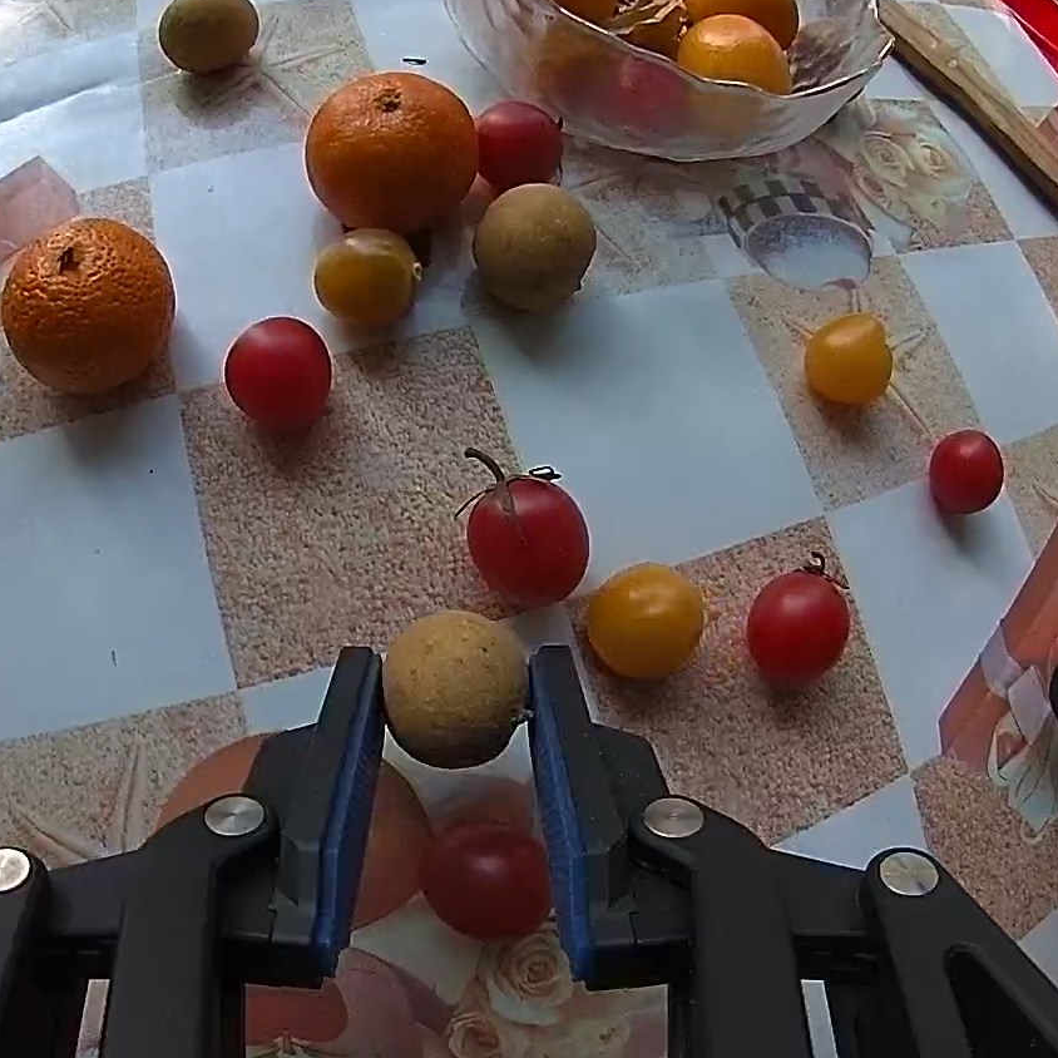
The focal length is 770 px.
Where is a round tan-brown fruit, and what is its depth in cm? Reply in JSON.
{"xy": [451, 668], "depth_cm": 10.7}
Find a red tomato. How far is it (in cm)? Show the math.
Pixel: (277, 364)
Opposite edges: (278, 317), (278, 429)
Apparent size = 429 − 317 = 112 px
Physical size ≈ 2.2 cm
Depth = focal length × physical size / apparent size = 770 × 2.2 / 112 = 15.1 cm
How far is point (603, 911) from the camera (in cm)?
6.8
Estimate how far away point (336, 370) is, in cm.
16.2
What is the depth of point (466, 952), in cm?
12.5
